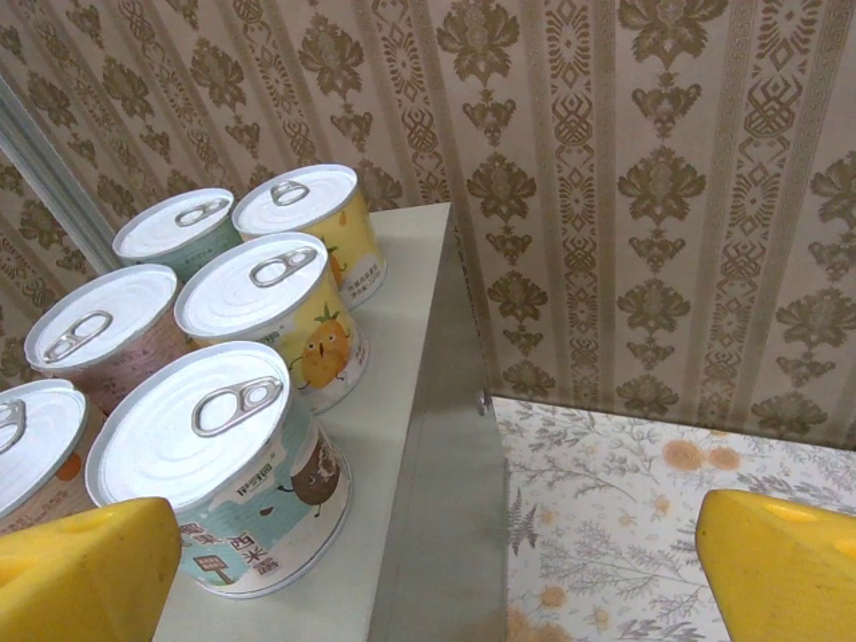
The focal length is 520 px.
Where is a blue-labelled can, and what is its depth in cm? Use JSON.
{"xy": [218, 438], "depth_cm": 17.5}
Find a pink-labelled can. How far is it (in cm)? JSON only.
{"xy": [111, 333], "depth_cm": 23.9}
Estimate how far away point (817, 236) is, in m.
0.420
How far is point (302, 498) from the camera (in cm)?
18.4
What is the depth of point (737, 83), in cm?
37.0
